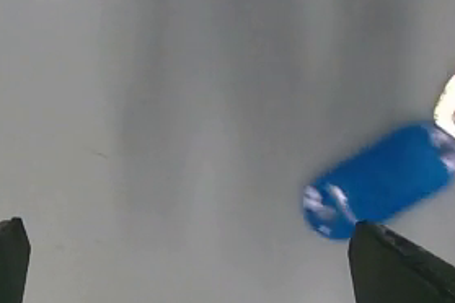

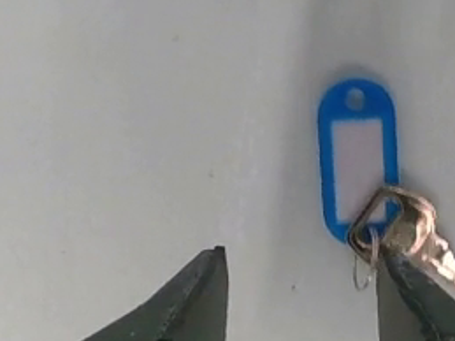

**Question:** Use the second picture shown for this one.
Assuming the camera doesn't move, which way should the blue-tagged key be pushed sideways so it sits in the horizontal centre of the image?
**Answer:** left

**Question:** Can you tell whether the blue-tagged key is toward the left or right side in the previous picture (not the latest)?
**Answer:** right

